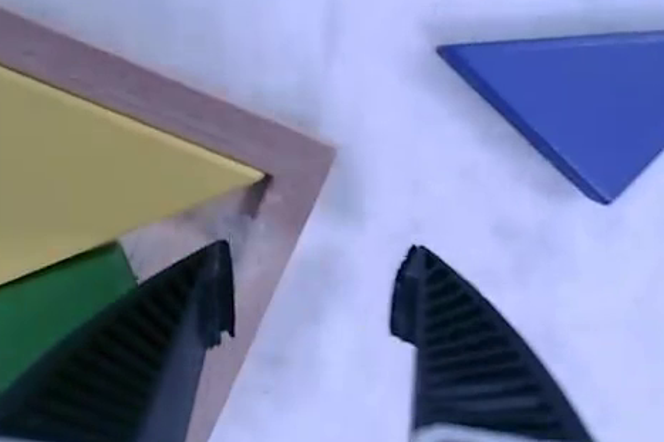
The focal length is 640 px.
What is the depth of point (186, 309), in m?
0.108
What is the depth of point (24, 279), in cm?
13.8
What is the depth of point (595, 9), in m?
0.139
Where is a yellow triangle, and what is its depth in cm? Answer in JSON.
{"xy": [10, 174], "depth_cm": 13.2}
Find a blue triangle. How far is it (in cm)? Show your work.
Position in the image: (600, 103)
Opposite edges: (572, 37), (582, 191)
Size in the image = √((582 − 572)² + (191 − 37)²) = 154 px
Actual size ≈ 3.4 cm
Depth = focal length × actual size / size in the image = 640 × 3.4 / 154 = 14.1 cm
